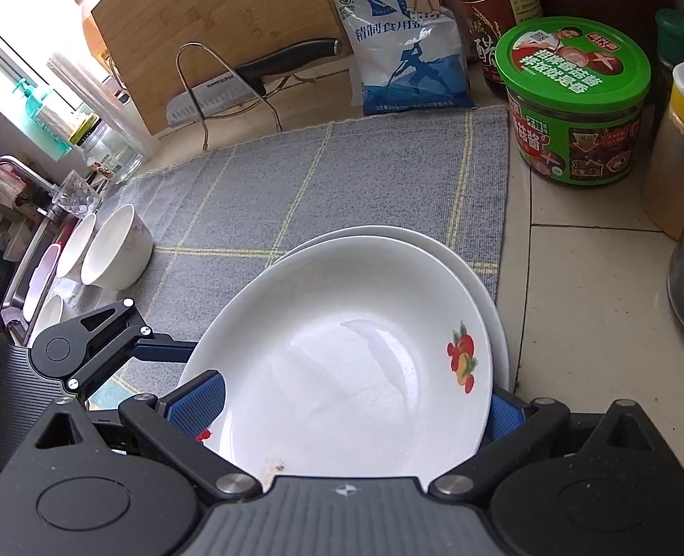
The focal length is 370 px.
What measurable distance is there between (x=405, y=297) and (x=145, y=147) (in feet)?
2.144

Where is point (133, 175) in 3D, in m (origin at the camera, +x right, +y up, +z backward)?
(-0.409, 0.204, -0.629)

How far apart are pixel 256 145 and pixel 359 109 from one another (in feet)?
0.436

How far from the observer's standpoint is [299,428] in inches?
6.10

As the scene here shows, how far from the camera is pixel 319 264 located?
167 millimetres

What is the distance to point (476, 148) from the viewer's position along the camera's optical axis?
0.866ft

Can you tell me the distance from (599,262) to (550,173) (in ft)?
0.231

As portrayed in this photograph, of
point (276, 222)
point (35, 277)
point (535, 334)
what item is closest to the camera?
point (535, 334)

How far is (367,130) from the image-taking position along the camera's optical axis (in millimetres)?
334

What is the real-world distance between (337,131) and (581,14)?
0.848 ft

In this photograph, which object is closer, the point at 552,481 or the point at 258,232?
the point at 552,481

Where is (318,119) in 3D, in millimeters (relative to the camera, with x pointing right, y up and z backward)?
(-27, 177, -390)

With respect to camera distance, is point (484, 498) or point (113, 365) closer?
point (484, 498)

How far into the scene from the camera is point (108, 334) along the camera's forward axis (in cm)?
21.0

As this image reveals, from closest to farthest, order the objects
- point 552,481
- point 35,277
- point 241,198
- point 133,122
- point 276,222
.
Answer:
point 552,481, point 276,222, point 241,198, point 133,122, point 35,277

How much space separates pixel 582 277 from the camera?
0.601 feet

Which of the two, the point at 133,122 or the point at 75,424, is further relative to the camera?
the point at 133,122

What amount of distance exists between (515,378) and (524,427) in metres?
0.115

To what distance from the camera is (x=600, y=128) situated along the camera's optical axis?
160 mm

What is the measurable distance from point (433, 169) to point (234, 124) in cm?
34.3

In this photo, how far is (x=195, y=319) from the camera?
12.41 inches

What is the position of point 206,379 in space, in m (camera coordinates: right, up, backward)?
(-0.046, -0.034, -0.118)

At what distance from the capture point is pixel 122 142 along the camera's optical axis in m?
0.594
